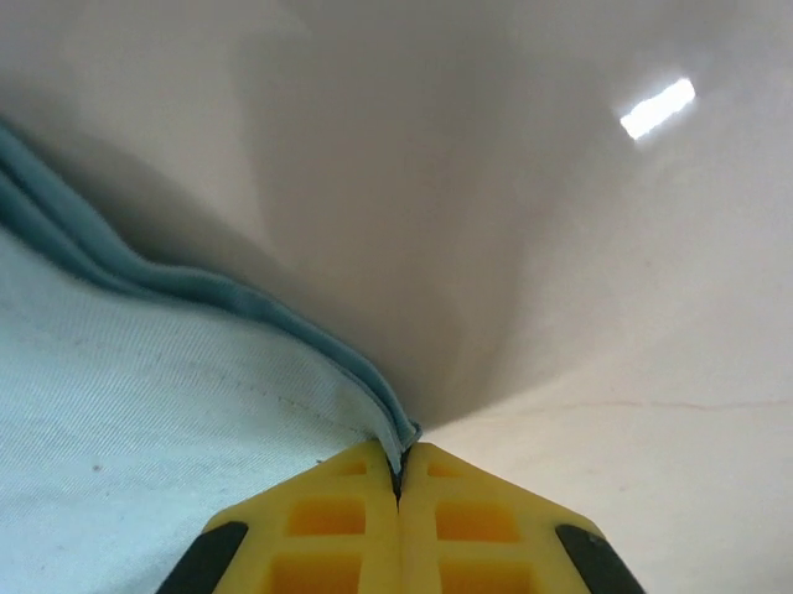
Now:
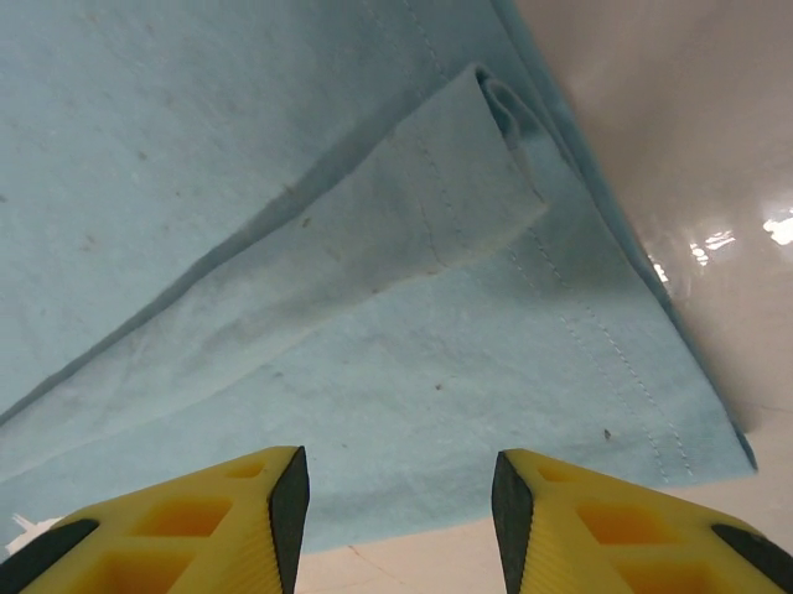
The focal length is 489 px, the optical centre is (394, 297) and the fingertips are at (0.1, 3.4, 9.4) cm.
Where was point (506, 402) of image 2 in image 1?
[185, 466]
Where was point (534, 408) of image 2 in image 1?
[220, 464]
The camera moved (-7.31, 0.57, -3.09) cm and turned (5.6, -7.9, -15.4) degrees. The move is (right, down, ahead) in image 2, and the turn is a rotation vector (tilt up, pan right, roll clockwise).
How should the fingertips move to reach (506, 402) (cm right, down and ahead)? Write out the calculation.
Same point in image 1: (185, 466)
Lens distortion: small
Without the rotation = (185, 466) rotated by (-5.6, 7.9, 15.4) degrees = (213, 458)
Parallax in x = 213 − 506 = -293 px
Pixels from centre = 213 − 394 = -181 px
Depth = (focal length × move right − pixels from centre × move ahead) ÷ parallax = (489 × (-7.31) − (-181) × (-3.09)) ÷ (-293) = (-3574.59 − 559.29) ÷ (-293) = -4133.88 ÷ (-293) = 14.1 cm
Right of the camera = (x − centre x) × depth ÷ focal length = (506 − 394) × 14.1 ÷ 489 = 3.2 cm
Down from the camera = (y − centre y) × depth ÷ focal length = (402 − 297) × 14.1 ÷ 489 = 3.0 cm
Offset = (right, down, depth) − fingertips = (3.2, 3.0, 14.1) − (0.1, 3.4, 9.4) = (3.1, -0.4, 4.7) cm
Between the fingers? no
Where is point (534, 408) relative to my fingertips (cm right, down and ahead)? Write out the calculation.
Same point in image 1: (220, 464)
Lens distortion: small
Without the rotation = (220, 464) rotated by (-5.6, 7.9, 15.4) degrees = (244, 466)
Parallax in x = 244 − 534 = -290 px
Pixels from centre = 244 − 394 = -150 px
Depth = (focal length × move right − pixels from centre × move ahead) ÷ parallax = (489 × (-7.31) − (-150) × (-3.09)) ÷ (-290) = (-3574.59 − 463.5) ÷ (-290) = -4038.09 ÷ (-290) = 13.9 cm
Right of the camera = (x − centre x) × depth ÷ focal length = (534 − 394) × 13.9 ÷ 489 = 4.0 cm
Down from the camera = (y − centre y) × depth ÷ focal length = (408 − 297) × 13.9 ÷ 489 = 3.2 cm
Offset = (right, down, depth) − fingertips = (4.0, 3.2, 13.9) − (0.1, 3.4, 9.4) = (3.9, -0.2, 4.5) cm
Between the fingers? no
